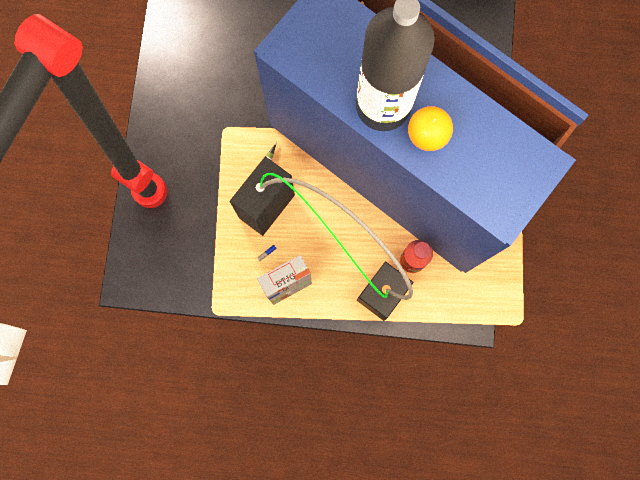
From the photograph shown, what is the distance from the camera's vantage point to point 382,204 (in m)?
1.383

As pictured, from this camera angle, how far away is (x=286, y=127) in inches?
54.60

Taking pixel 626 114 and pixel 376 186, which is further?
pixel 626 114

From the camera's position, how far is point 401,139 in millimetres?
1102

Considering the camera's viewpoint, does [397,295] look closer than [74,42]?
No

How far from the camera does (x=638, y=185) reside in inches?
90.46

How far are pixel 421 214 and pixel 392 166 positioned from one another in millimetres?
156

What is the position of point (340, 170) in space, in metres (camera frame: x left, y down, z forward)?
(-0.041, -0.138, 1.382)

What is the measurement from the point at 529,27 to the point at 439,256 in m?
1.328

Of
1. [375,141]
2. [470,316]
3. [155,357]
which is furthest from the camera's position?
[155,357]

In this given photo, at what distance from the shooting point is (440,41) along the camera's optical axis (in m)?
1.213

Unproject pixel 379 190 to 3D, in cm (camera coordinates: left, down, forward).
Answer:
(-11.2, -9.3, 130.9)

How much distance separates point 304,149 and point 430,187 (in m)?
0.418

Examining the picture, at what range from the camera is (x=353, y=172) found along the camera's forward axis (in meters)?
1.328

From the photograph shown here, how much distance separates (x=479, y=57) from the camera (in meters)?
1.175

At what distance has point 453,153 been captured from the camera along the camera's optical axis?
1.098 metres

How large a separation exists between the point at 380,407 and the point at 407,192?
115.2 cm
